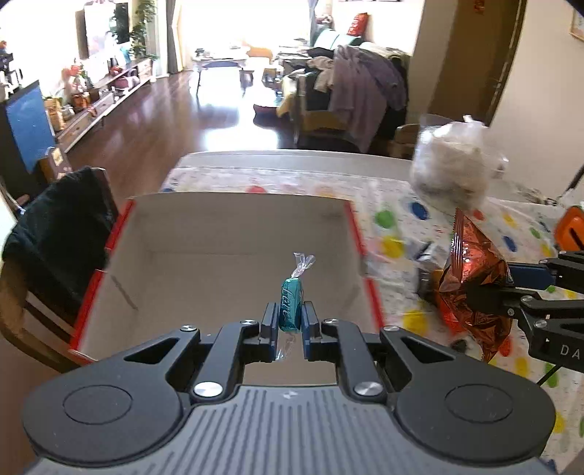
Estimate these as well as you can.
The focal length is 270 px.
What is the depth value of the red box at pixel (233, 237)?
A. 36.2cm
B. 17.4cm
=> A
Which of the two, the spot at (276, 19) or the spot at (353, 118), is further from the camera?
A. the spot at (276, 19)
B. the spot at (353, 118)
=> A
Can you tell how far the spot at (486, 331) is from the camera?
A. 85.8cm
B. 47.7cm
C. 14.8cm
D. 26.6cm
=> C
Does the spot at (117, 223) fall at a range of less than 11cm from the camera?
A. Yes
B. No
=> B
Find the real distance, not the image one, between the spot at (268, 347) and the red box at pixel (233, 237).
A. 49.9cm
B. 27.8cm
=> B
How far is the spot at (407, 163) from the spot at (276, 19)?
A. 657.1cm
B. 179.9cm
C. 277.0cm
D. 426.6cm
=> D
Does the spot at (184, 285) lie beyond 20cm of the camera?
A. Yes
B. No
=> A
